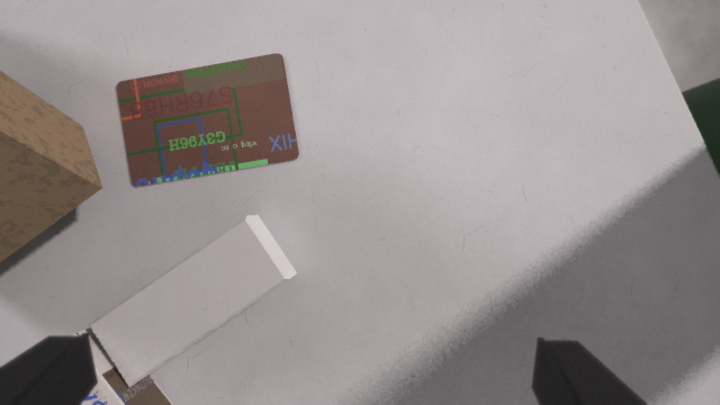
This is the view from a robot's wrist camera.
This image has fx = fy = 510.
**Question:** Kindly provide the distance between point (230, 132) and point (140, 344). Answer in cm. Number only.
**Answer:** 10.8

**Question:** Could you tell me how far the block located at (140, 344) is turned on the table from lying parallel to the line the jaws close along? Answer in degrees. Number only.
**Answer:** 34

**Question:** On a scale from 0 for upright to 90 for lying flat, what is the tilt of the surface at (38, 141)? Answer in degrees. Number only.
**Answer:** 0

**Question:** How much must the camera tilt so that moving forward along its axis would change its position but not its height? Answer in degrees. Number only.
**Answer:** 87

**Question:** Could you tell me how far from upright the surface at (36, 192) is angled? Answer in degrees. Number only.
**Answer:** 29

